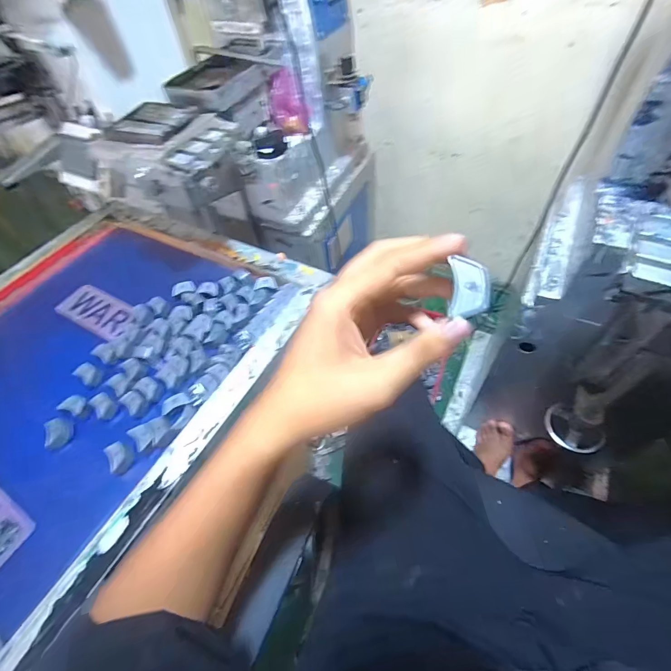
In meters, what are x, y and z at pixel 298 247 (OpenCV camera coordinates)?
(-0.078, -0.184, 0.754)

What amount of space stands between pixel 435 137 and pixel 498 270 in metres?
0.501

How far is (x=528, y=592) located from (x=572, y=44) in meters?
1.048

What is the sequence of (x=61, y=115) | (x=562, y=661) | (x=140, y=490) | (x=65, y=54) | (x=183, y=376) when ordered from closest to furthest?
1. (x=562, y=661)
2. (x=140, y=490)
3. (x=183, y=376)
4. (x=65, y=54)
5. (x=61, y=115)

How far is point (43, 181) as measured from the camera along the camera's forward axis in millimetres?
1301

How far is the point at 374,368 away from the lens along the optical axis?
212mm

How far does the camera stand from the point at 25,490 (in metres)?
0.467

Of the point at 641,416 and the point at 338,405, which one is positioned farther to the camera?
the point at 641,416

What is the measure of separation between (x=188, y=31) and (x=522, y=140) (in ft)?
3.580

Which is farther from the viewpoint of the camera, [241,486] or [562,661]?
[562,661]

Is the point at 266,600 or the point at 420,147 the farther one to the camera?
the point at 420,147

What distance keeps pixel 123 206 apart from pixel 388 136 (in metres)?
0.806

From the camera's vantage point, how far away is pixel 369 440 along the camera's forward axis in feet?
1.705

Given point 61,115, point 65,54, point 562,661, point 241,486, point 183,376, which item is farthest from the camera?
point 61,115

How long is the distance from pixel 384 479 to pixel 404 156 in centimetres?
105.4

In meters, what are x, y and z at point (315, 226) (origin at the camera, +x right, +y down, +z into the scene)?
(-0.041, -0.227, 0.755)

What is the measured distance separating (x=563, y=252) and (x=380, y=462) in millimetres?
461

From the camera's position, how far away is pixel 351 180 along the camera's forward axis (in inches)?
32.81

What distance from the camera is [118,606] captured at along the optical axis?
0.254 meters

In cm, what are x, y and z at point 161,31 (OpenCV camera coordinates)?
(-40.9, -71.4, 84.9)

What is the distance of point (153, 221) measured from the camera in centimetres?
74.4

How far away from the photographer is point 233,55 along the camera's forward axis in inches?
23.81

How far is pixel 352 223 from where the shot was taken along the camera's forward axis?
89.0cm
